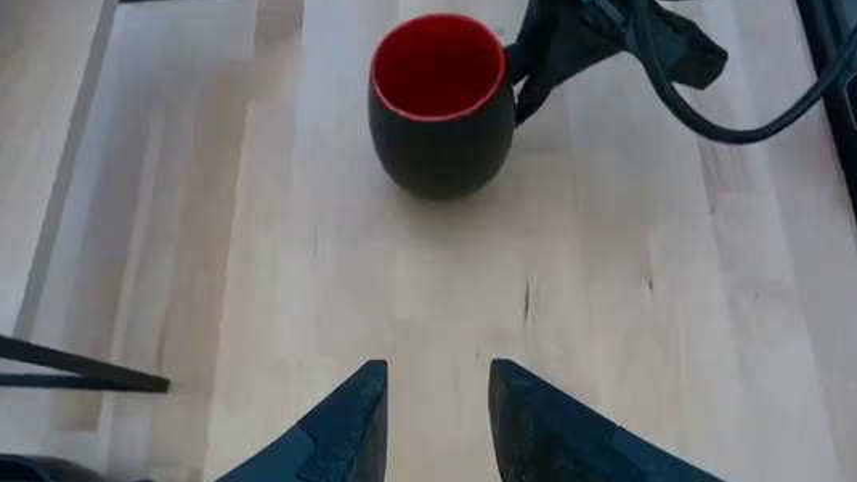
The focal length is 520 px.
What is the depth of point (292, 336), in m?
0.403
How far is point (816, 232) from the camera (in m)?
0.368
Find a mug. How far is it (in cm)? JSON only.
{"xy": [442, 100], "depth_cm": 38.5}
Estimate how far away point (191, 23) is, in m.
0.518
